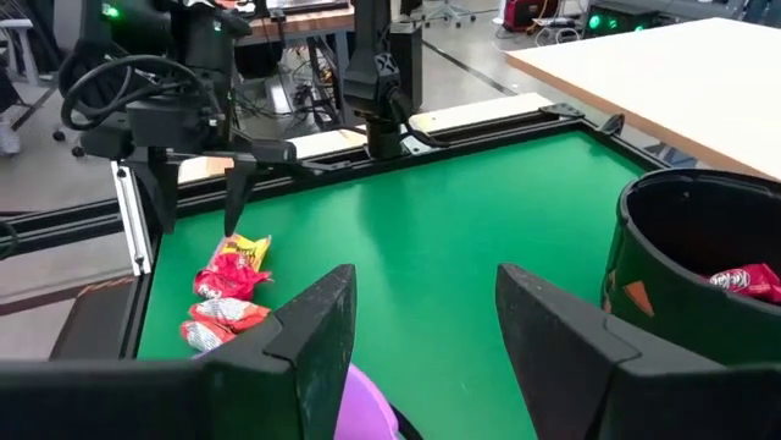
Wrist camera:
Suppose two copies of the yellow packet seen at column 253, row 249 slid sideways at the same speed in opposite directions. Which way, right or left, is the one that exits the photo first going?
left

To shove the yellow packet seen at column 253, row 249 toward the middle of the image, which side of it do you press on, right or left?
left

